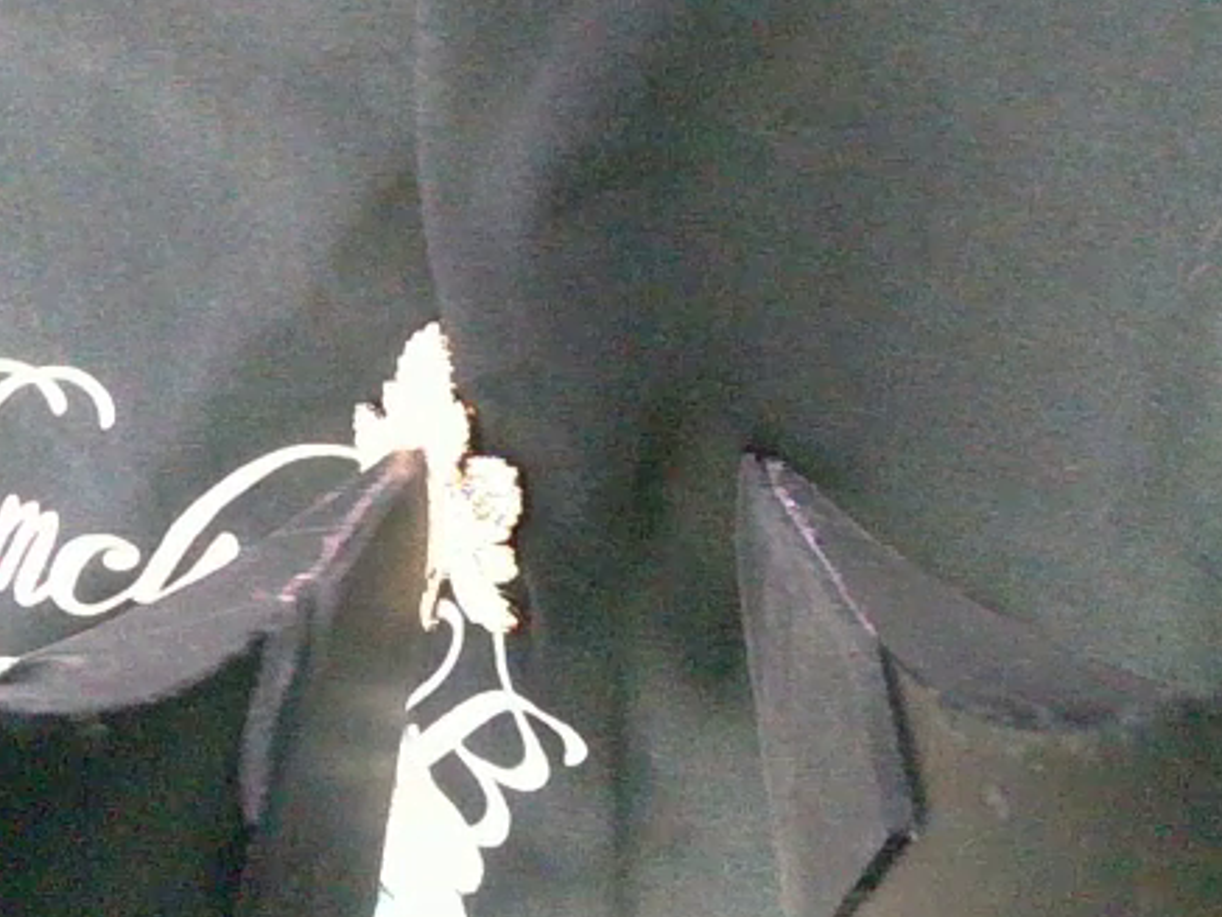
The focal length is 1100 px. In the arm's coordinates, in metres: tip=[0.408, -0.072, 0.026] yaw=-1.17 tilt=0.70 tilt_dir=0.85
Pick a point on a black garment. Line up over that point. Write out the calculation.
Black garment: at (940, 96)
Spot straight below the gripper: (589, 476)
Gap right in the image: about 0.043 m
Gap up in the image: about 0.052 m
Image right, in the arm's axes = (cos(yaw), sin(yaw)) = (cos(-1.17), sin(-1.17)) = (0.390, -0.921)
Image up, in the arm's axes = (-sin(yaw), cos(yaw)) = (0.921, 0.390)
Move = gap right * image right + gap up * image up = 0.043 * (0.390, -0.921) + 0.052 * (0.921, 0.390) = (0.065, -0.019) m
Goal = tip + move = (0.408, -0.072) + (0.065, -0.019) = (0.473, -0.091) m
Length of the move = sqrt(0.065^2 + (-0.019)^2) = 0.068 m
Lined up already (within 0.02 m)? 0.068 >= 0.02, so no
